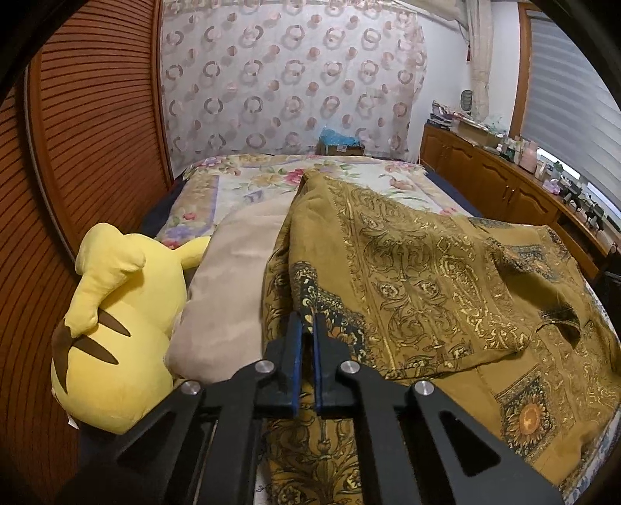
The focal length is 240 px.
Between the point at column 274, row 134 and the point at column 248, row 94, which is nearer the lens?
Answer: The point at column 248, row 94
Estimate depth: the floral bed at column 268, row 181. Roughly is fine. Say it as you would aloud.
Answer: Forty-one inches
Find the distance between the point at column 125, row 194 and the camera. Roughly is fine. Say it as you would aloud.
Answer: Twenty-three inches
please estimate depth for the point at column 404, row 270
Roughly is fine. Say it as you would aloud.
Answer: Seven inches
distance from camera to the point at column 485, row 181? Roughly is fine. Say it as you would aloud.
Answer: Fifty-one inches
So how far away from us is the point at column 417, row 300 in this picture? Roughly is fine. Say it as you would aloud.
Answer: Seven inches
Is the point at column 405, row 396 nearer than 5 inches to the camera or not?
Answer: Yes
